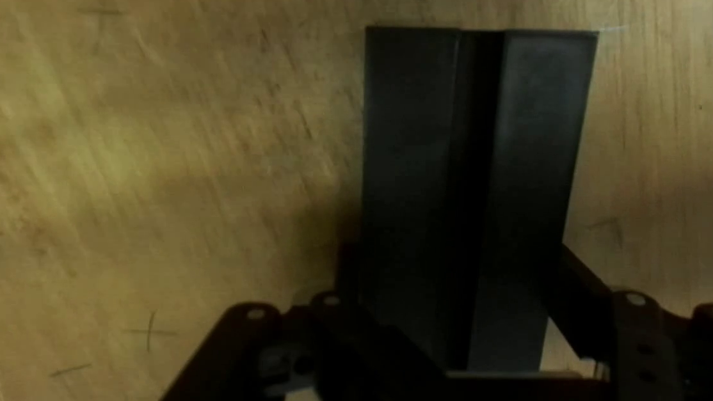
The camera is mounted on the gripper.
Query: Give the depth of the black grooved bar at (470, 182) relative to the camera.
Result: 13.8 centimeters
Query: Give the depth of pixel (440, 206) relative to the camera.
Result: 13.7 centimeters
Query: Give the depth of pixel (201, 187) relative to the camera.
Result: 15.8 centimeters
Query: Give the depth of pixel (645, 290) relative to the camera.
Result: 16.7 centimeters
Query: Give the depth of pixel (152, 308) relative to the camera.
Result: 17.4 centimeters
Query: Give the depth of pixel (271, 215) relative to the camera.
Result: 16.1 centimeters
